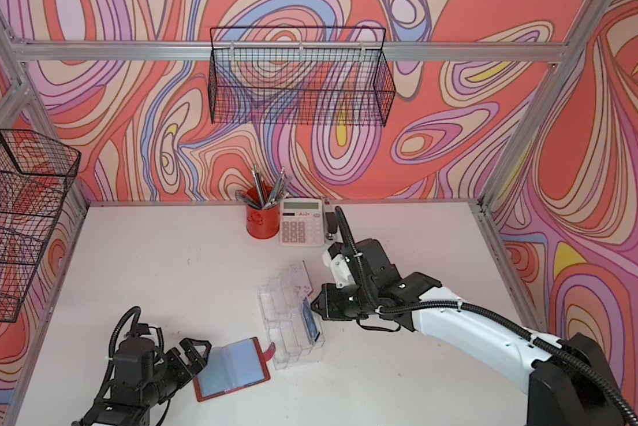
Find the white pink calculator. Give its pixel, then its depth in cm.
(302, 219), 117.7 cm
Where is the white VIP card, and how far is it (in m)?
(288, 269), 0.977 m
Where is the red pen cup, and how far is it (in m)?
(261, 223), 1.115 m
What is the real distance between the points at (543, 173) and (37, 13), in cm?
122.2
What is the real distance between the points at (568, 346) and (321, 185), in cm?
85.7
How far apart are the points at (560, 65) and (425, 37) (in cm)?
30.8
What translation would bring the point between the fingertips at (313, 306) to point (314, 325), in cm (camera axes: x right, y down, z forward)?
0.2, 3.7, -1.6
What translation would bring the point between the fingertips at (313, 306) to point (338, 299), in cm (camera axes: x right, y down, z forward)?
3.5, -2.8, -10.3
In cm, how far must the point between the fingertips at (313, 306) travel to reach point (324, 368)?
15.3
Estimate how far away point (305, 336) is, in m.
0.90
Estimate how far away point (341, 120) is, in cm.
108.9
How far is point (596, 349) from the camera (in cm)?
46.5
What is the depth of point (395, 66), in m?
0.99
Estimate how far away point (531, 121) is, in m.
1.06
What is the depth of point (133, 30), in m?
0.92
